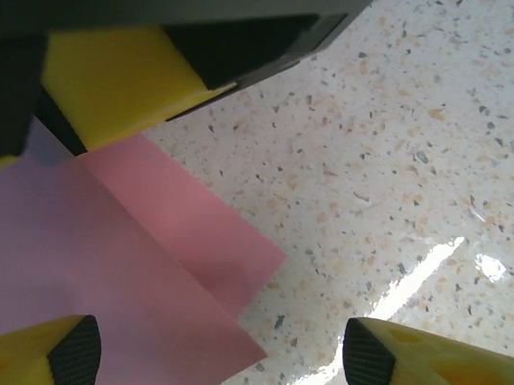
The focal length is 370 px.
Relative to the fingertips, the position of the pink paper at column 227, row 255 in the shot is higher.
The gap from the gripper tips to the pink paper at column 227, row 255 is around 5 centimetres.
